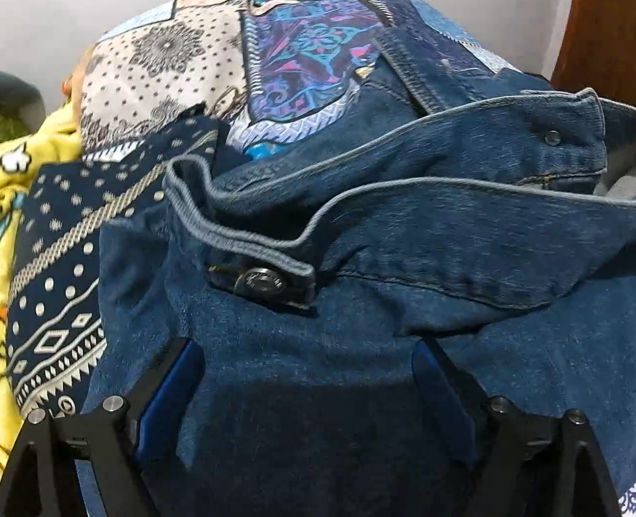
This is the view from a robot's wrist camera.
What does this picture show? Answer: A two-jawed gripper is reaching toward a dark blue denim garment lying among other patterned fabrics.
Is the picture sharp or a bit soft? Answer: A bit soft
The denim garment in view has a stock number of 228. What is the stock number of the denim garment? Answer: The denim garment's stock number is 228.
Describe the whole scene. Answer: A dark blue denim garment with pale edging and a metal button fills most of the view, with two black gripper jaws with blue pads in front of it. Behind and beside it are patterned fabrics, including a navy one with white dots and zigzags, a yellow one, and a cream and purple print. A pale wall and a brown surface are visible at the top.
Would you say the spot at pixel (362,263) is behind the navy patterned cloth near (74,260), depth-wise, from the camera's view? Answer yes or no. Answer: No
